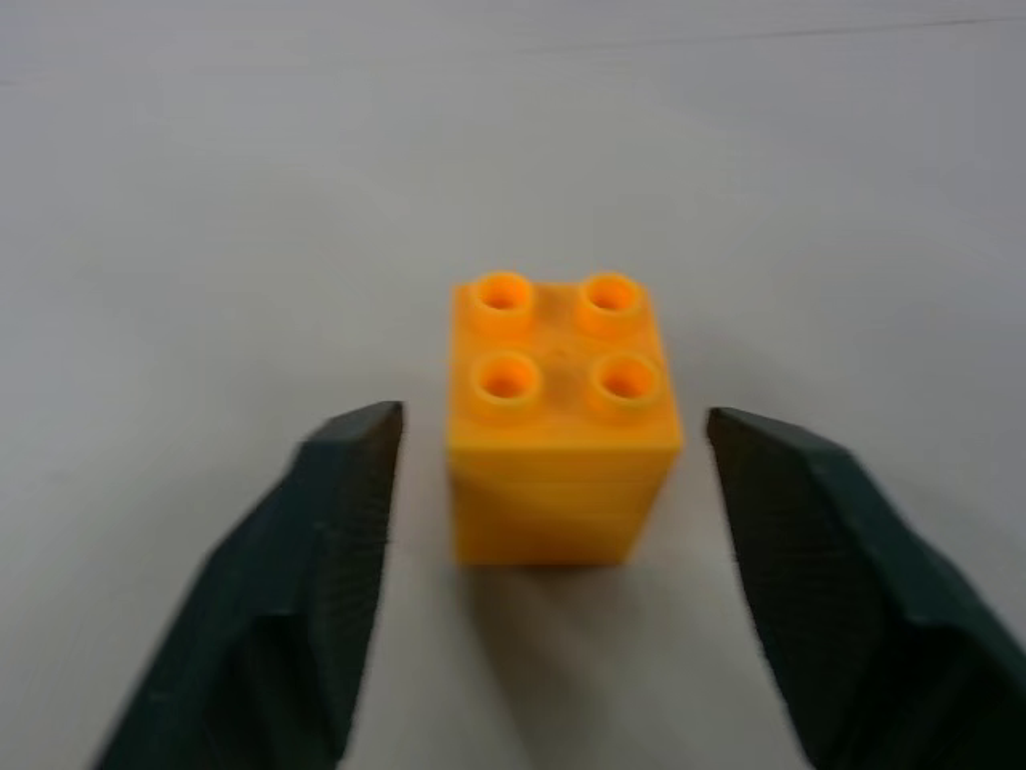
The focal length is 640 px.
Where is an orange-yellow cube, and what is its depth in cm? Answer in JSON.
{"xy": [557, 419], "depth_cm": 8.6}
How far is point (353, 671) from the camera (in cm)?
7.2
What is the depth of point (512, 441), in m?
0.084
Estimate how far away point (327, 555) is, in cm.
6.3
